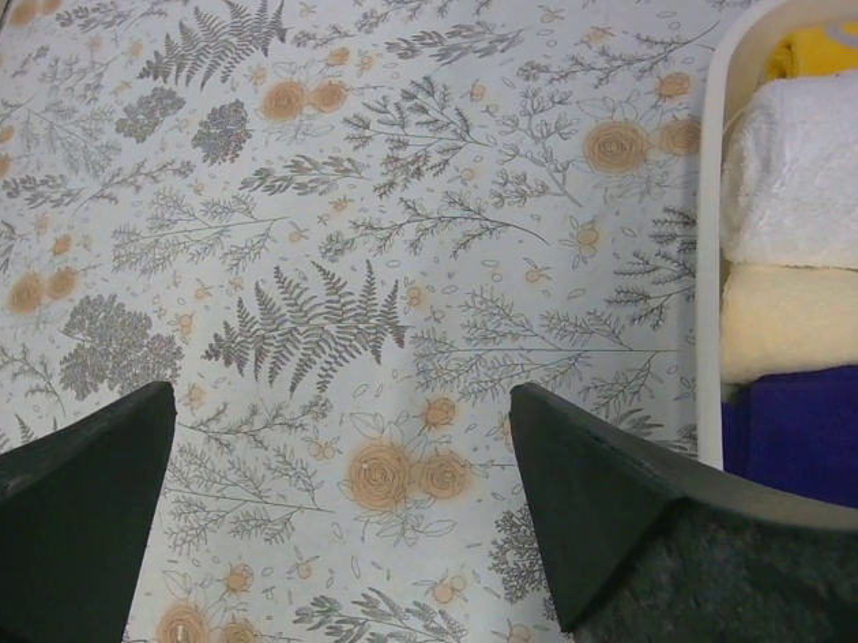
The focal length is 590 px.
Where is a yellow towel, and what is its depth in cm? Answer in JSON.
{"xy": [809, 319], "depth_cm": 27.2}
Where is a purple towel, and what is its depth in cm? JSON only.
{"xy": [817, 425], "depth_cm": 25.5}
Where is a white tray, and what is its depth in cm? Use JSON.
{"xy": [774, 17], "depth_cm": 30.2}
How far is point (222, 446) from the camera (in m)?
0.42
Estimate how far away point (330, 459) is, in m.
0.39
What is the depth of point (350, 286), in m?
0.42
